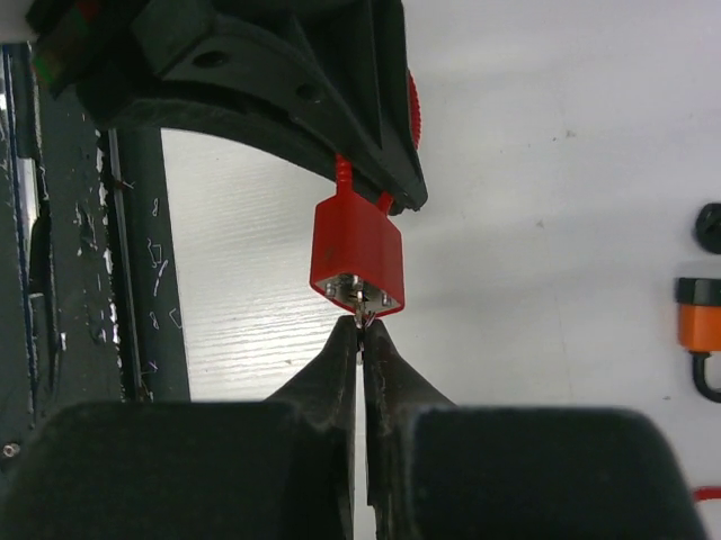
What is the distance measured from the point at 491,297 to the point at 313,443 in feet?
0.805

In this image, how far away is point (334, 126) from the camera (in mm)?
136

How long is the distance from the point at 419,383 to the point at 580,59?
0.278 meters

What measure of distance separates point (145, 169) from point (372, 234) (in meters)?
0.232

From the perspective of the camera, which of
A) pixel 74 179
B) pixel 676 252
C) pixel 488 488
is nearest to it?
pixel 488 488

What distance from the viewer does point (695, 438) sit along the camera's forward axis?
26.0cm

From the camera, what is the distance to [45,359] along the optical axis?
290 millimetres

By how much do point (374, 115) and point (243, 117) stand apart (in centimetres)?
4.6

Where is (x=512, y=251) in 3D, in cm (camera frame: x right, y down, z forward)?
(9.2, -1.5, 27.5)

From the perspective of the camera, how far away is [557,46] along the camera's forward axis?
0.281m

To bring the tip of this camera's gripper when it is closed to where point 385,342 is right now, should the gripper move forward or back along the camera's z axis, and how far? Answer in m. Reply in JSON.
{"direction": "back", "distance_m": 0.031}

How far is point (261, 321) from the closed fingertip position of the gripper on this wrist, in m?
0.150

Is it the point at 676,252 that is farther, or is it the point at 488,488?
the point at 676,252

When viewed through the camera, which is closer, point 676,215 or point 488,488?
point 488,488

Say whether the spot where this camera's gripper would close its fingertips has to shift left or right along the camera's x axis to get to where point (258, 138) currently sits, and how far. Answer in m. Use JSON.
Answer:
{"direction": "left", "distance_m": 0.033}

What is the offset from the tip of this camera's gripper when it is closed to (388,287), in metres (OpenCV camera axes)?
(0.008, -0.015, -0.007)

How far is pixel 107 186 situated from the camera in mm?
301

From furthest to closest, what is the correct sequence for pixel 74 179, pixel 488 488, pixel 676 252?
pixel 74 179 → pixel 676 252 → pixel 488 488

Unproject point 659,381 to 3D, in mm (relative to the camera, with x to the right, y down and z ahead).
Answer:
(178, 65, 264)

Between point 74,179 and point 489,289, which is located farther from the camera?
point 74,179

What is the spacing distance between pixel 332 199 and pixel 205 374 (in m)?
0.189

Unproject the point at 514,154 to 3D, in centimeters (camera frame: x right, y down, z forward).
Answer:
(9.5, -7.6, 27.8)

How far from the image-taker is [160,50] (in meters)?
0.091

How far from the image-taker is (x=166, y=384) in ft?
0.995

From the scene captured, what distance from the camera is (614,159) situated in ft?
0.898

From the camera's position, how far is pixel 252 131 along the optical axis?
13.6 centimetres

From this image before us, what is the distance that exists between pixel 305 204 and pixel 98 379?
0.179 metres
